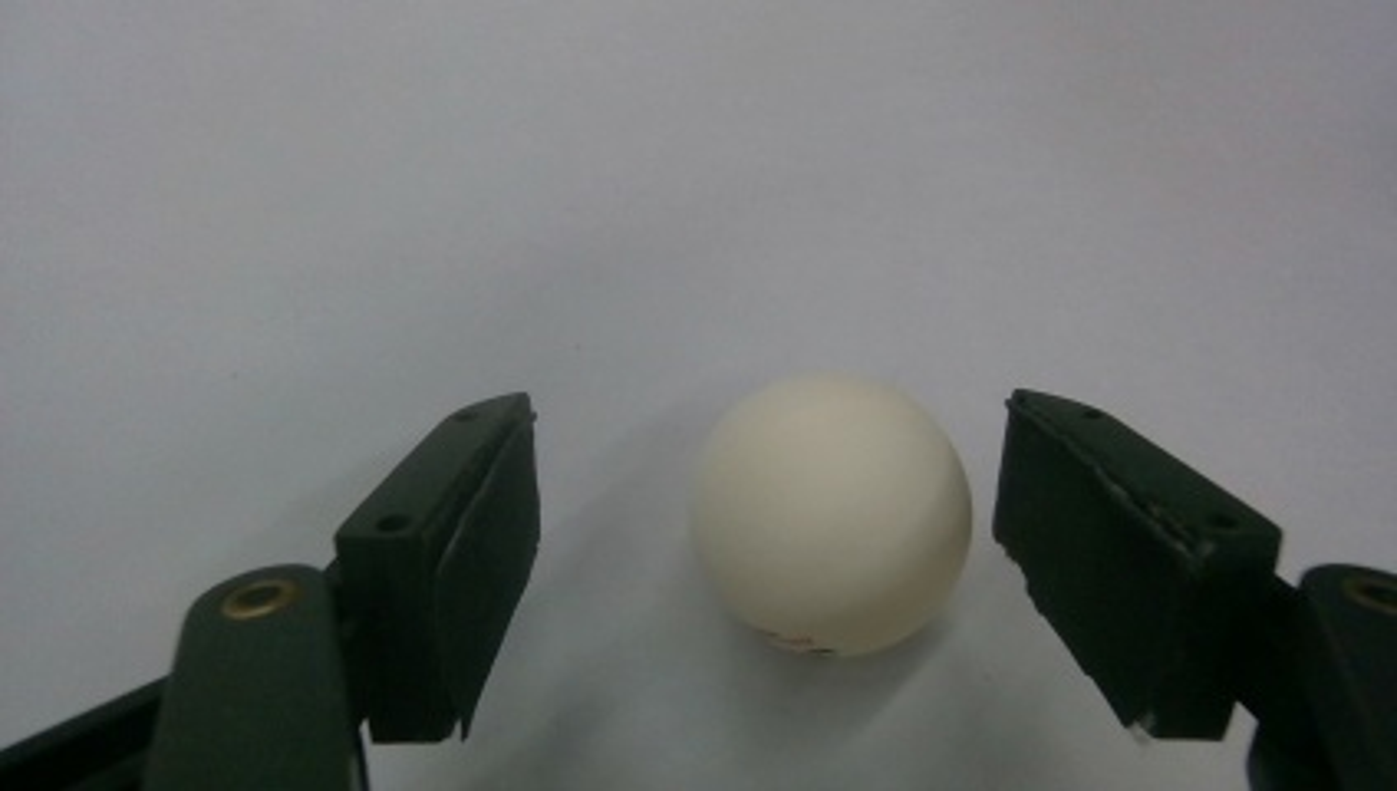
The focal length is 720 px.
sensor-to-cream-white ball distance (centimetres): 9
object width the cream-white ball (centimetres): 4
